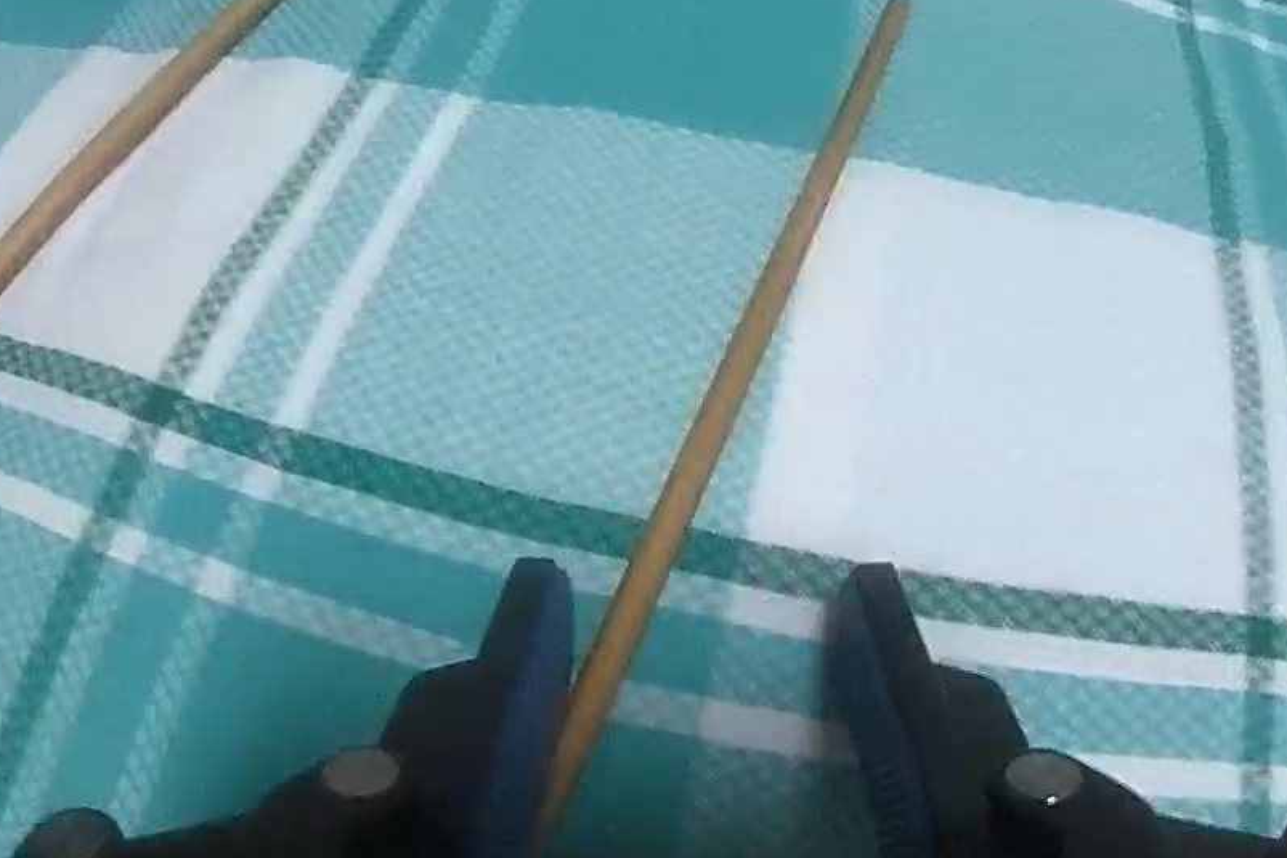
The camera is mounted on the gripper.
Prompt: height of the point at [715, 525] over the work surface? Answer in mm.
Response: 0 millimetres.

